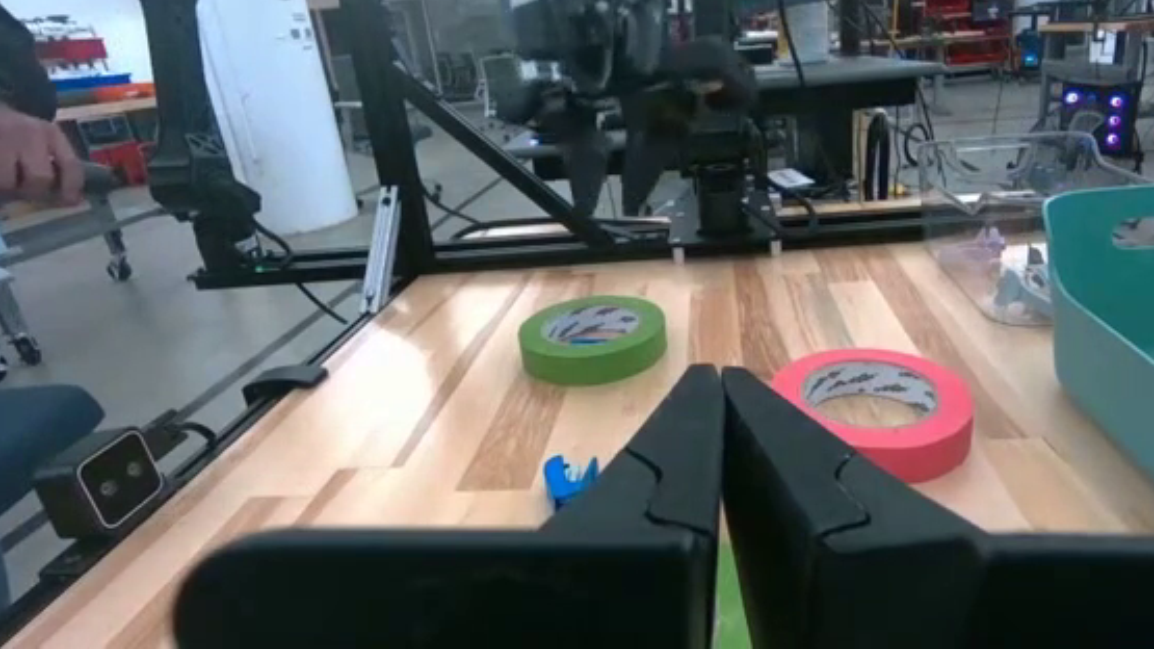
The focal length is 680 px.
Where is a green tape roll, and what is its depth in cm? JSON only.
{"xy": [593, 340], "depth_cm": 52.5}
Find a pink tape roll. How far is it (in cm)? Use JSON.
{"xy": [920, 450], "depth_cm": 36.0}
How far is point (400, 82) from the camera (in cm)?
71.5
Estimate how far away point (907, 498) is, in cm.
6.3
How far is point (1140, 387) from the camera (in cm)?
32.8
